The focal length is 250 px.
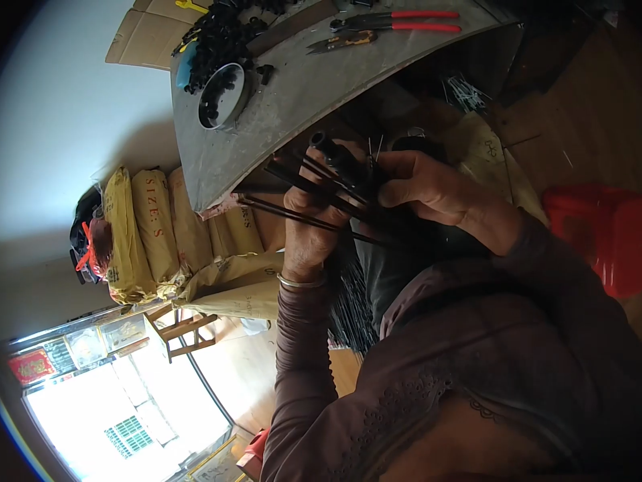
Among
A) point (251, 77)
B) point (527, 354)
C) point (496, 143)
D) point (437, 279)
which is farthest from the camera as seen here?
point (496, 143)

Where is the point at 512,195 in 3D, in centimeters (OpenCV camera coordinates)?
(80.9, -19.7, 80.9)

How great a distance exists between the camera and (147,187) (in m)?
1.043

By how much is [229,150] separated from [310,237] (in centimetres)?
30.8

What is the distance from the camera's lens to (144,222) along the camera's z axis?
39.24 inches

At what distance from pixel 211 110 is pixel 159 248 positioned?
80.4 centimetres

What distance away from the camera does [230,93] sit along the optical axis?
1.451 ft

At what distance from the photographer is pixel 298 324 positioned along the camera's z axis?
0.303m

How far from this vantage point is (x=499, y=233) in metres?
0.217

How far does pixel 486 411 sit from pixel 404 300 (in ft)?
0.933

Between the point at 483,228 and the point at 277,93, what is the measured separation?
1.234 ft

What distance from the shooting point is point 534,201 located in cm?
73.1

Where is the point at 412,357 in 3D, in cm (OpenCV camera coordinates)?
(9.1, 12.0, 21.9)

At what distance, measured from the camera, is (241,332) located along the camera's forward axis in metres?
1.791

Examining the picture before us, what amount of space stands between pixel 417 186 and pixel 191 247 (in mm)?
1126

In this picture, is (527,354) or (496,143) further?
(496,143)

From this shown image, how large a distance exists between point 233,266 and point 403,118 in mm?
1036

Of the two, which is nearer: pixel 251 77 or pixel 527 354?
pixel 527 354

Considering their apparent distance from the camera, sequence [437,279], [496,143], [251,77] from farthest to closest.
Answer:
[496,143] → [251,77] → [437,279]

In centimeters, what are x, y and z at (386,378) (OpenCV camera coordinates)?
(6.2, 13.7, 21.1)

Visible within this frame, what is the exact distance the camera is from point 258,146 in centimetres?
39.1

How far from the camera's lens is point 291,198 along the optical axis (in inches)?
9.00
